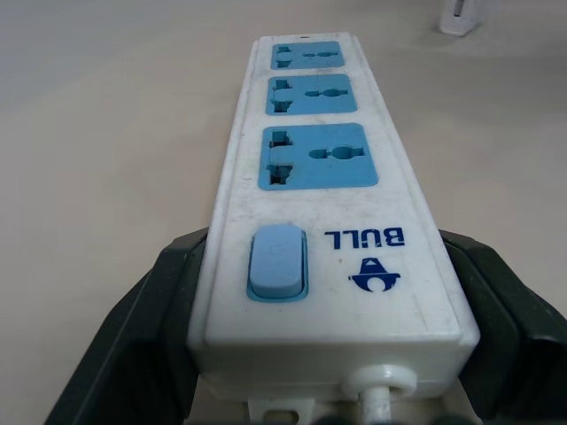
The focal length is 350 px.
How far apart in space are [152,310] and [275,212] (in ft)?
0.116

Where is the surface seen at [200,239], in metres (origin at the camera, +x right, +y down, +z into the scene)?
(-0.020, 0.006, 0.086)

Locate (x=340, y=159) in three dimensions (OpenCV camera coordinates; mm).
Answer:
(16, -15, 98)

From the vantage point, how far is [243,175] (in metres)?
0.097

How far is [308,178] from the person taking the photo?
0.304ft

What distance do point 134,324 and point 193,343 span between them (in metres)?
0.011

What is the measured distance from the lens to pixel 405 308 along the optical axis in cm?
6.5

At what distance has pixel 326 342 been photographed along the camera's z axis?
0.062 meters

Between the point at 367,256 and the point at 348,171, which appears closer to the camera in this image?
the point at 367,256

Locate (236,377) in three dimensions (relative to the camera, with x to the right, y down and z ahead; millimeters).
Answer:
(-9, 33, 70)

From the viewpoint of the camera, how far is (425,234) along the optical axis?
76 mm

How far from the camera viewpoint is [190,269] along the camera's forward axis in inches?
2.94

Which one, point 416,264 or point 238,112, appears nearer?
point 416,264

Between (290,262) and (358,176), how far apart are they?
34 millimetres

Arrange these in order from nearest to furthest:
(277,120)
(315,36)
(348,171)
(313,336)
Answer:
1. (313,336)
2. (348,171)
3. (277,120)
4. (315,36)

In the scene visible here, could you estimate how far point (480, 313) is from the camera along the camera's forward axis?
6.5 centimetres

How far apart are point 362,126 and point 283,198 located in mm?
42

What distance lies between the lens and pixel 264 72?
0.487ft

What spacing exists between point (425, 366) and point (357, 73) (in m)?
0.114

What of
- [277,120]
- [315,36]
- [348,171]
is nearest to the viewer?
[348,171]

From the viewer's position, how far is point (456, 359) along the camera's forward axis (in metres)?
0.065

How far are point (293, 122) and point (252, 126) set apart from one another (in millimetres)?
14

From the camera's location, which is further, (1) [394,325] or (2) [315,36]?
(2) [315,36]
